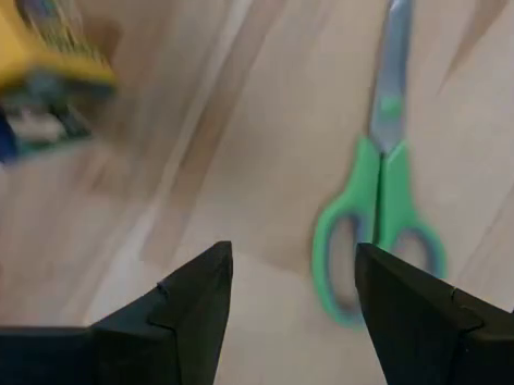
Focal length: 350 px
The side offset from the fingertips to the scissors at [372, 202] works out to 4.8 cm right.
The approach-axis offset between the TCP and the scissors at [372, 202] is 8.7 cm.
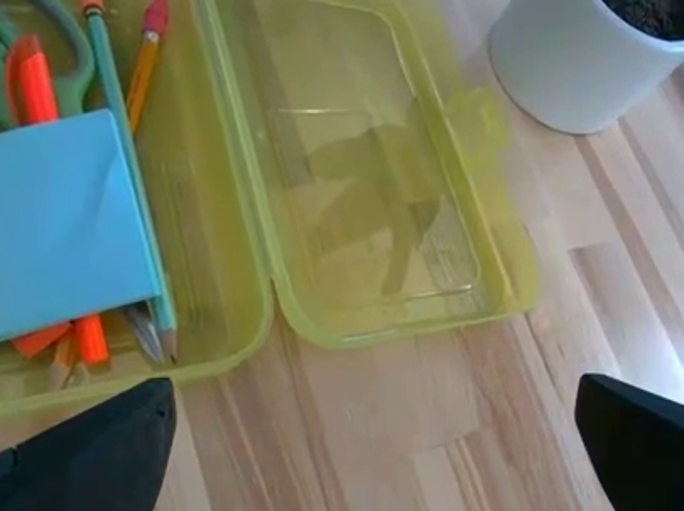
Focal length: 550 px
The side offset from the fingertips to the yellow case at [323, 135] works out to 1.4 cm left.
The approach-axis offset between the TCP and the yellow case at [323, 135] is 20.0 cm.
